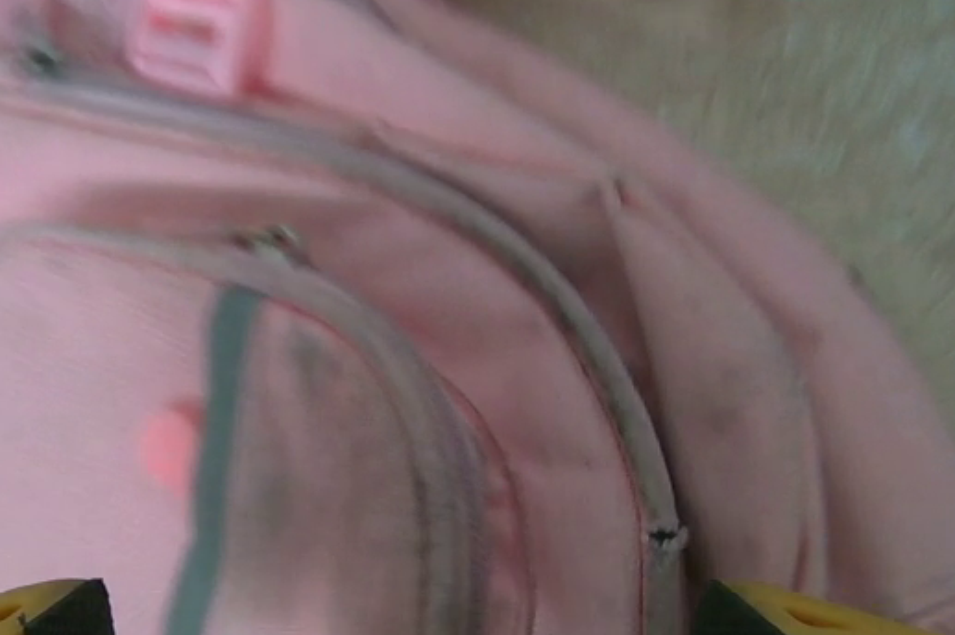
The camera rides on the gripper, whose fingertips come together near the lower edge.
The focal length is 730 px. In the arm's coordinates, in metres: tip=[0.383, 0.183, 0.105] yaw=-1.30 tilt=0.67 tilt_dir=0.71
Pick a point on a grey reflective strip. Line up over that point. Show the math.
Grey reflective strip: pixel (233, 323)
Going straight down, the gripper lands at: (460, 573)
Gap right in the image ≈ -0.043 m
Gap up in the image ≈ 0.044 m
Image right, in the arm's axes = (cos(yaw), sin(yaw)) = (cos(-1.30), sin(-1.30)) = (0.267, -0.964)
Image up, in the arm's axes = (-sin(yaw), cos(yaw)) = (0.964, 0.267)
Move = gap right × image right + gap up × image up = -0.043 × (0.267, -0.964) + 0.044 × (0.964, 0.267) = (0.031, 0.053) m
Target = tip + move = (0.383, 0.183) + (0.031, 0.053) = (0.414, 0.236) m
Distance to move = √(0.031² + 0.053²) = 0.061 m
Lined up already (within 0.02 m)? 0.061 ≥ 0.02, so no
